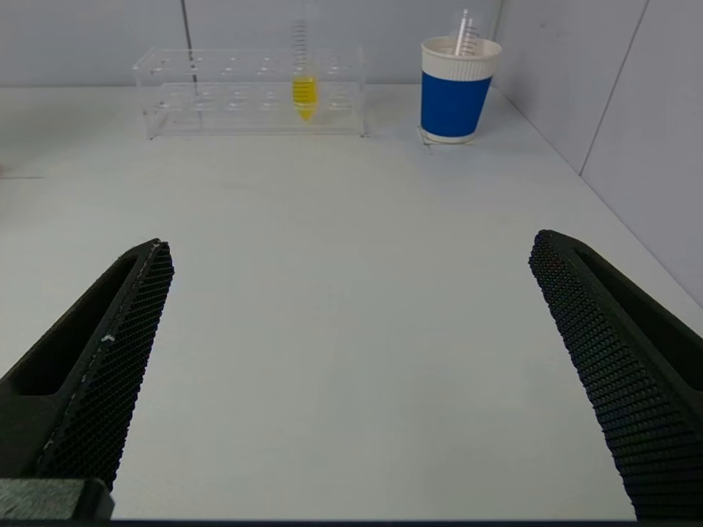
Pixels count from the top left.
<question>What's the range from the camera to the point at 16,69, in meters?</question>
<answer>~0.614 m</answer>
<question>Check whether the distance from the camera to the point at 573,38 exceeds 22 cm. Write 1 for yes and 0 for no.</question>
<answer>1</answer>
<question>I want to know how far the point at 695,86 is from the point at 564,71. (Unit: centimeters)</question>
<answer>~17.8 cm</answer>
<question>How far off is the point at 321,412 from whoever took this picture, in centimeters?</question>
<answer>~24.6 cm</answer>
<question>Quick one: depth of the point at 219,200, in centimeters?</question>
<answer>~40.8 cm</answer>
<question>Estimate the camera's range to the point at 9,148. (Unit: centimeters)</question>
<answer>~47.2 cm</answer>
